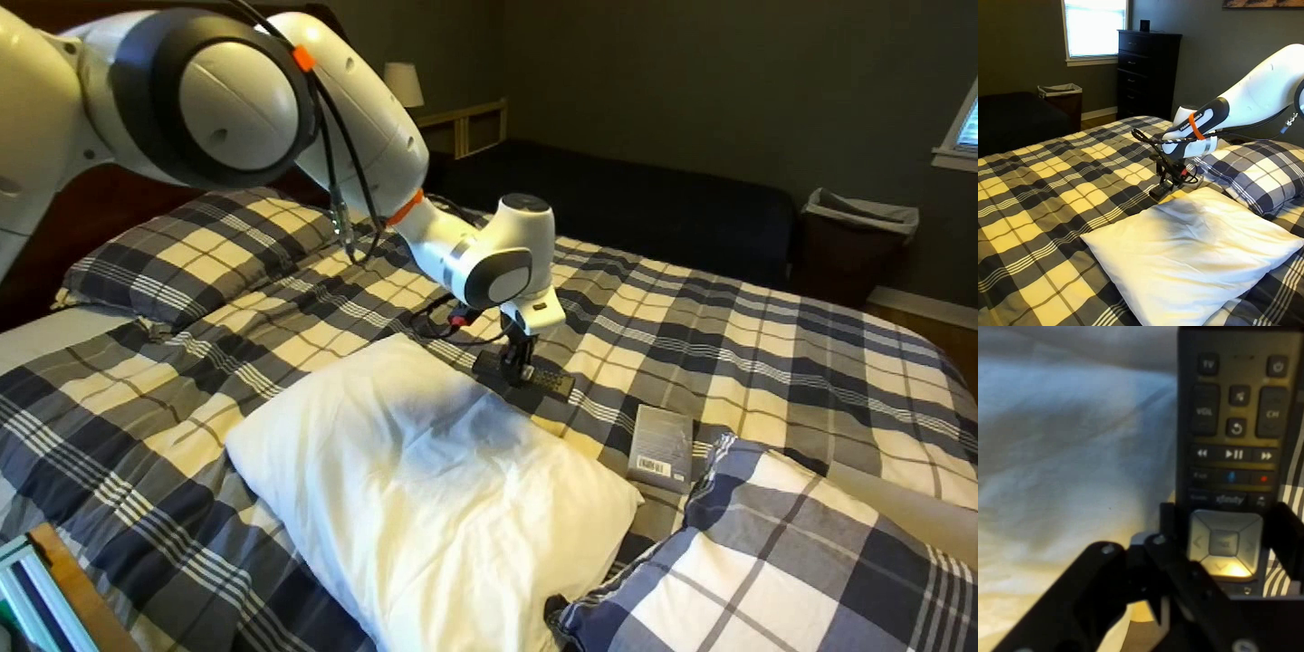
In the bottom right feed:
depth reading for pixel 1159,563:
4.2 in
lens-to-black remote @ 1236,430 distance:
5.3 in
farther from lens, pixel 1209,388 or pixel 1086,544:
pixel 1086,544
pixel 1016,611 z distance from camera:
9.4 in
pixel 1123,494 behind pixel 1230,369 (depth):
3.5 in
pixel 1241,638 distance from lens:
2.7 in
